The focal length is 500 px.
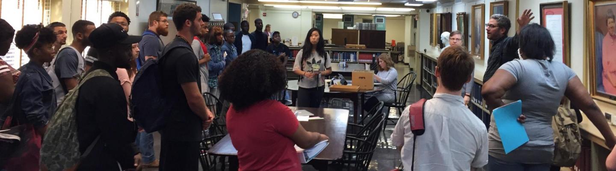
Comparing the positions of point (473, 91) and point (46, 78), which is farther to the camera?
point (473, 91)

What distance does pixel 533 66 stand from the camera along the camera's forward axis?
240 cm

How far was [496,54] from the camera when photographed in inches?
145

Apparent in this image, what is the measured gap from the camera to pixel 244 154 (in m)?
1.94

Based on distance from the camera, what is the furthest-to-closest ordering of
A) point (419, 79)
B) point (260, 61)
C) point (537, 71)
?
point (419, 79) > point (537, 71) > point (260, 61)

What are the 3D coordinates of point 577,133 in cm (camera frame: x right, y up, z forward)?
(168, -30, 310)

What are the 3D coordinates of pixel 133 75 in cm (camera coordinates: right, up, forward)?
(-144, 8, 410)

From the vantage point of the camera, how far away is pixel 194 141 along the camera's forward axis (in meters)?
2.78

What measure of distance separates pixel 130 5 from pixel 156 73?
4.35m

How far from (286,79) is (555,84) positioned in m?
1.33

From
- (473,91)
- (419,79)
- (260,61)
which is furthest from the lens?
(419,79)

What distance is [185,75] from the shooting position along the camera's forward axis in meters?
2.67

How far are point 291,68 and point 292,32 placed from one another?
5.29 m

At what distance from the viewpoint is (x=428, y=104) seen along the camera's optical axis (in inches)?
77.7

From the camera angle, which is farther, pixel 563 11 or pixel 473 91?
pixel 473 91

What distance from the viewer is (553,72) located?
2410mm

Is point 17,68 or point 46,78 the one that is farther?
point 17,68

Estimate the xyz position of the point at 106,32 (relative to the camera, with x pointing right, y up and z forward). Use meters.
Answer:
(-0.90, 0.24, 2.21)

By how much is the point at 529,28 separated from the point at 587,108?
493 mm

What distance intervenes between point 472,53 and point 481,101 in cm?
207

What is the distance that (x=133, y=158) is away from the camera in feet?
7.28

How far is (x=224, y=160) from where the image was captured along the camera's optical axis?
368 centimetres

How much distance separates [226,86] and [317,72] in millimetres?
3627
